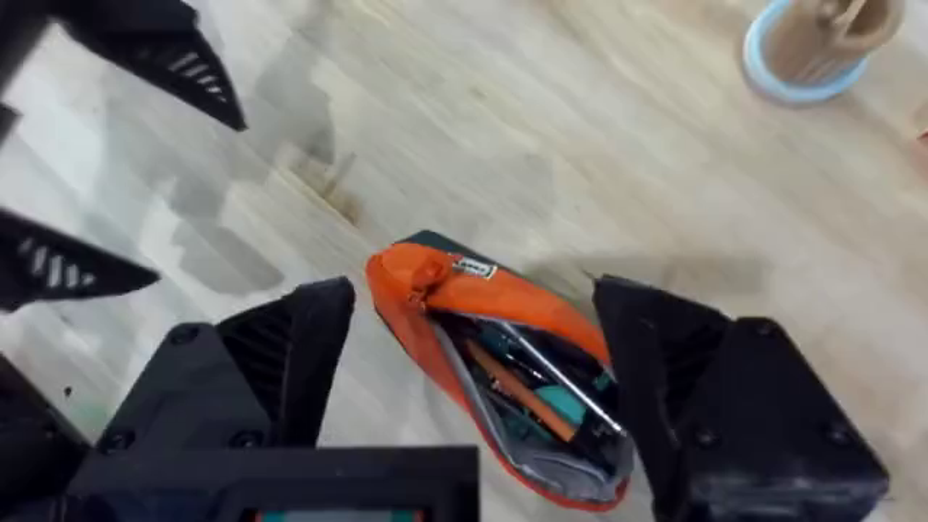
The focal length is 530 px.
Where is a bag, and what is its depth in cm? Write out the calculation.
Position in the image: (503, 345)
Endpoints: (414, 236), (626, 486)
Span in pixels = √((626 - 414)² + (486 - 236)²) = 328 px
Real span ≈ 22.7 cm
Depth = focal length × real span / span in pixels = 530 × 22.7 / 328 = 36.7 cm
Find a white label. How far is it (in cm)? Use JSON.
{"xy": [469, 266], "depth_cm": 37.1}
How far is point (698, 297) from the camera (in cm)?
39.0
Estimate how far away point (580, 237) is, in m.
0.40
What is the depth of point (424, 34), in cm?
43.2
